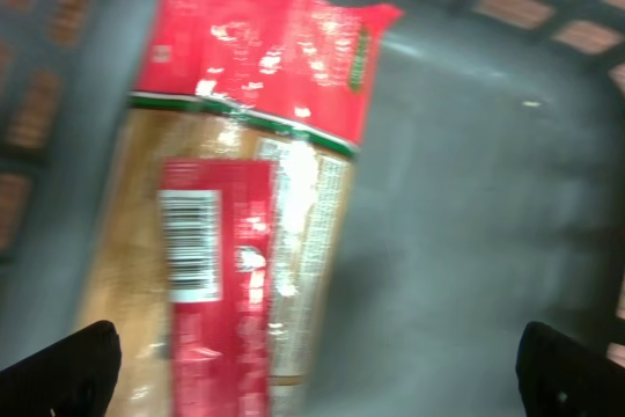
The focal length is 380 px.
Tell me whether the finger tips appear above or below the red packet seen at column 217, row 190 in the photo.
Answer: below
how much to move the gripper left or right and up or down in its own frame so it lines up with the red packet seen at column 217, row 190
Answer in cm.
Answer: left by 2.8 centimetres and up by 2.8 centimetres
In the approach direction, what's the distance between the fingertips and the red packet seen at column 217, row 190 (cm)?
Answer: approx. 3.3 centimetres
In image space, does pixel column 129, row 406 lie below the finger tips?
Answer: yes
